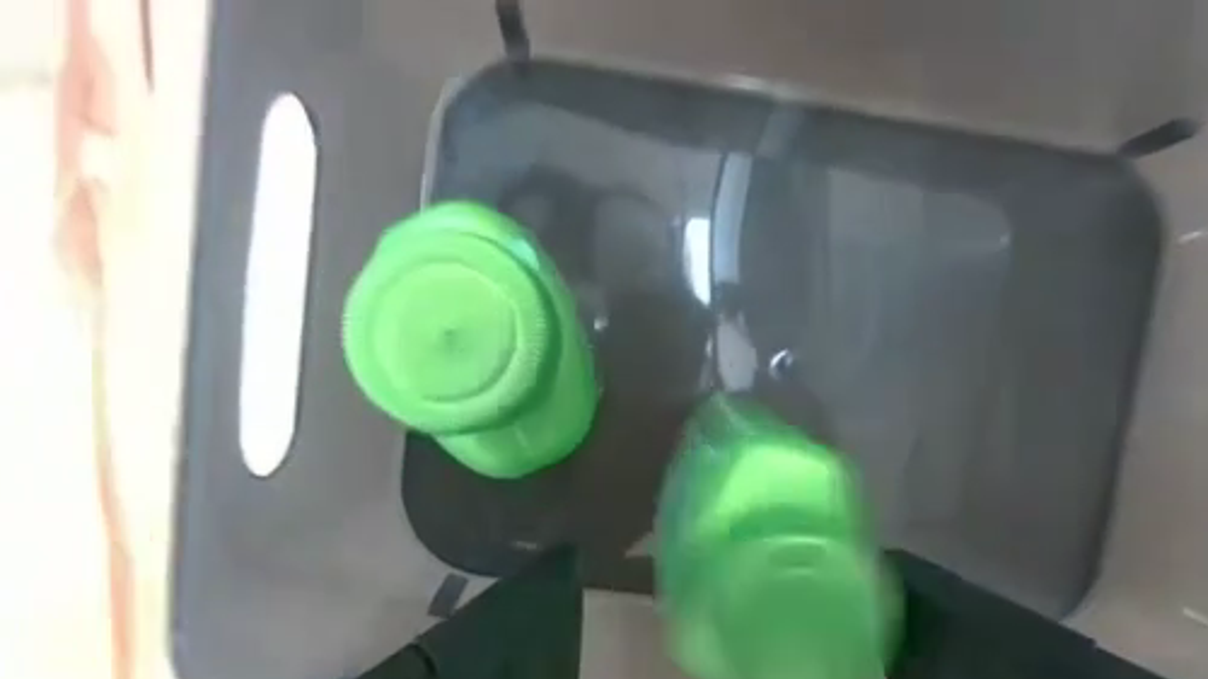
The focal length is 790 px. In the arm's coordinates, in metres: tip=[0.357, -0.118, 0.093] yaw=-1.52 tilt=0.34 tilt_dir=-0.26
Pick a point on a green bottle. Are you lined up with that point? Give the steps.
Green bottle: at (779, 593)
Spot straight below the gripper: (731, 579)
Gap right in the image ≈ 0.001 m
Gap up in the image ≈ 0.002 m
Image right, in the arm's axes = (cos(yaw), sin(yaw)) = (cos(-1.52), sin(-1.52)) = (0.051, -0.999)
Image up, in the arm's axes = (-sin(yaw), cos(yaw)) = (0.999, 0.051)
Move = gap right * image right + gap up * image up = 0.001 * (0.051, -0.999) + 0.002 * (0.999, 0.051) = (0.002, -0.001) m
Goal = tip + move = (0.357, -0.118) + (0.002, -0.001) = (0.359, -0.119) m
Length of the move = sqrt(0.002^2 + (-0.001)^2) = 0.002 m
Lined up (within 0.02 m)? 0.002 < 0.02, so yes
